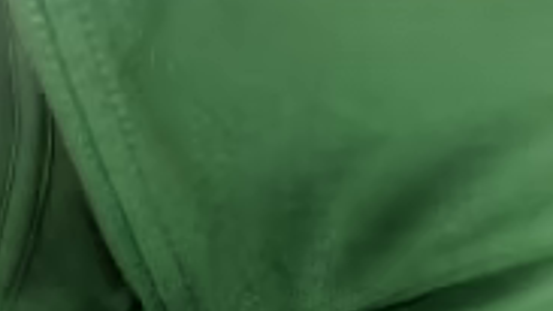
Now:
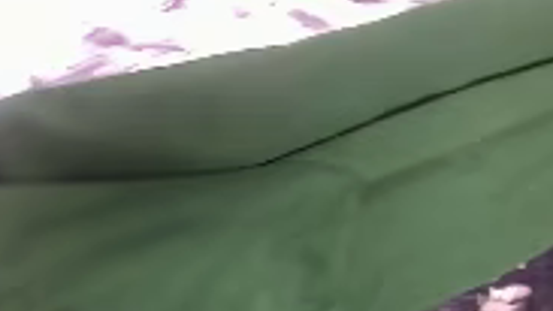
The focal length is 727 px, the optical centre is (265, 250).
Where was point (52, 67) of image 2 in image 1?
out of view
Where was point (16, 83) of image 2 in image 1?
out of view
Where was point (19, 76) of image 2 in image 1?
out of view
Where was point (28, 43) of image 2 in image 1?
out of view
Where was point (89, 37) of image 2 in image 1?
out of view
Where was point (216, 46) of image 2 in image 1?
out of view
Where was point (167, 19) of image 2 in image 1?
out of view
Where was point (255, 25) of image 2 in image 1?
out of view
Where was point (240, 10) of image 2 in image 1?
out of view
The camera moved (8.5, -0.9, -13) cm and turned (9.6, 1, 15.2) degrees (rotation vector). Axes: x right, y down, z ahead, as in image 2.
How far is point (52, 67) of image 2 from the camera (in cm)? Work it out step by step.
Match in image 1: out of view, so can't triangulate
Depth ≈ 33.5 cm
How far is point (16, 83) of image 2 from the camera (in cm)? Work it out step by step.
Match in image 1: out of view, so can't triangulate
Depth ≈ 33.0 cm
